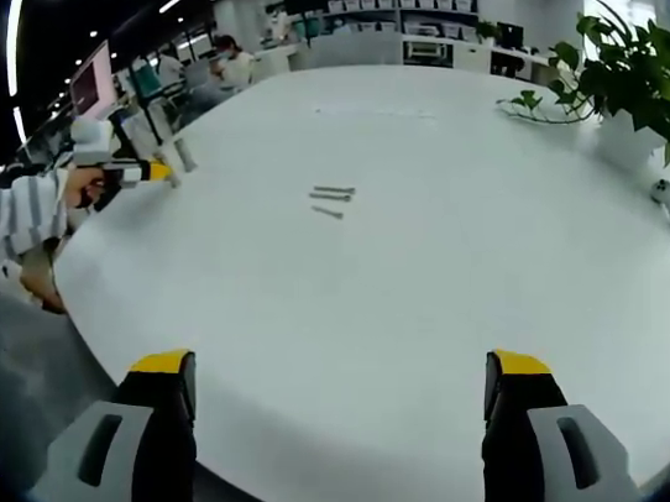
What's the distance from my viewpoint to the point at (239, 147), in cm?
45.0

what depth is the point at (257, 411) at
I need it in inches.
6.2

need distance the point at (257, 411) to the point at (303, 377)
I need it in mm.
43

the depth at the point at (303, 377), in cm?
17.2

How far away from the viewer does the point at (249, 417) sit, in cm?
15.5

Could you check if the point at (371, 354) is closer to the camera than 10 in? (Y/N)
Y

